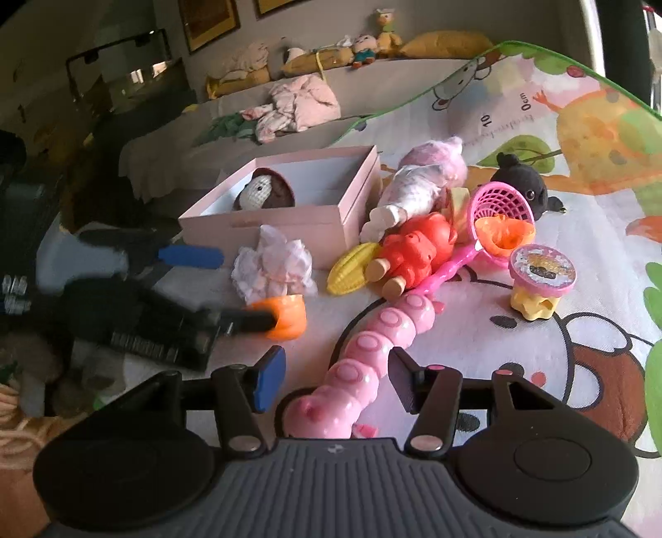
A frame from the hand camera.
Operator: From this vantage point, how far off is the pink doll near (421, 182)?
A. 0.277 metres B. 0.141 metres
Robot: A
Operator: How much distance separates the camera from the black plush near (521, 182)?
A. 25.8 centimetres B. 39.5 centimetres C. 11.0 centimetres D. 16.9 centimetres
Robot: A
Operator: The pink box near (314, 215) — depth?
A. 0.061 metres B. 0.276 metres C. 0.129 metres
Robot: B
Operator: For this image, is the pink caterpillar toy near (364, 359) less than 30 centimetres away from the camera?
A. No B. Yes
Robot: B
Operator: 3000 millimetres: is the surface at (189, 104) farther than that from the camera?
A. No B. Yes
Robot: A
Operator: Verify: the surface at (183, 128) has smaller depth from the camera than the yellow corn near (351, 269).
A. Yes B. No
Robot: B
